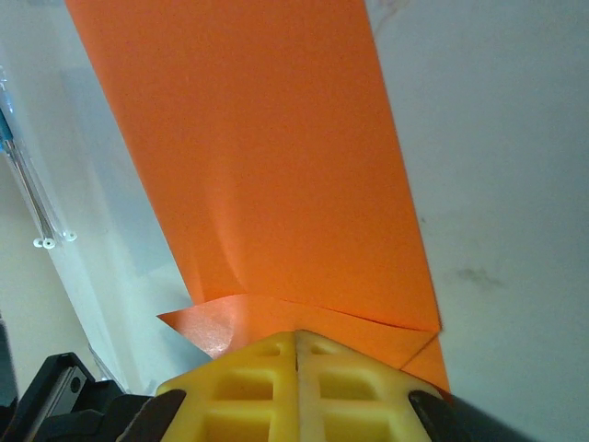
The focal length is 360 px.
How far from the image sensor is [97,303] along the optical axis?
370mm

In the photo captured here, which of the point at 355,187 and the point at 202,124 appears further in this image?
the point at 202,124

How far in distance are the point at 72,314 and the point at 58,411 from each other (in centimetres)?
61.4

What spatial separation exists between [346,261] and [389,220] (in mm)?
15

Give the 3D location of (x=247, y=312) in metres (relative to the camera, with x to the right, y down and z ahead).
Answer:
(-0.014, 0.027, 0.108)

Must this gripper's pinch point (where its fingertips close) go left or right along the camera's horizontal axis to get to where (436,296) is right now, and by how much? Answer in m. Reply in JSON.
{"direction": "right", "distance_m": 0.022}

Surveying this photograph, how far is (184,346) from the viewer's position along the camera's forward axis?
18.3cm

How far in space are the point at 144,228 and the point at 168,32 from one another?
95 millimetres

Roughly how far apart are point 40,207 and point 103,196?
298 millimetres

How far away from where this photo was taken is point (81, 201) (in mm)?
244

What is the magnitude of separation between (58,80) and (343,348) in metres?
0.188

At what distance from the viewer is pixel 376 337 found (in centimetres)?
7.2

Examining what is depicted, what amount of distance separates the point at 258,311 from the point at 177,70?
6.8cm

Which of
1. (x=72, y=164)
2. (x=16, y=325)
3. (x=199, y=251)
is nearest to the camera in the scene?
(x=199, y=251)

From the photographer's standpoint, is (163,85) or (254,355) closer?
(254,355)

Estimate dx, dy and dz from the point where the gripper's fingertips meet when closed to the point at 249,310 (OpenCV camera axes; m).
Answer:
(-0.014, -0.007, 0.013)

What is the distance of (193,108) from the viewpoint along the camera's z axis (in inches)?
3.56

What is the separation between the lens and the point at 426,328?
0.062 meters

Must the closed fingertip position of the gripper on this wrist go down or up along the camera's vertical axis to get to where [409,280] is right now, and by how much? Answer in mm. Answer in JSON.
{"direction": "up", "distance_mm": 24}

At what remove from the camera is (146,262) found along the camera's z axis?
17.7cm

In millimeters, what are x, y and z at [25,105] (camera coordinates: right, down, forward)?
(-206, -89, 275)

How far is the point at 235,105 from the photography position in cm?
7.8

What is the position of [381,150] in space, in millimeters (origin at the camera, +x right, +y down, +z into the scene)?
(14, -11, 55)

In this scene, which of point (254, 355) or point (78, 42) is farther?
point (78, 42)

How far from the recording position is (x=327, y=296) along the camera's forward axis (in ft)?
0.258

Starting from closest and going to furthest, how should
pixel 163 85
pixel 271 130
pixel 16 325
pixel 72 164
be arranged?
pixel 271 130, pixel 163 85, pixel 72 164, pixel 16 325

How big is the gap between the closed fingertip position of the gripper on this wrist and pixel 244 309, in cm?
2.3
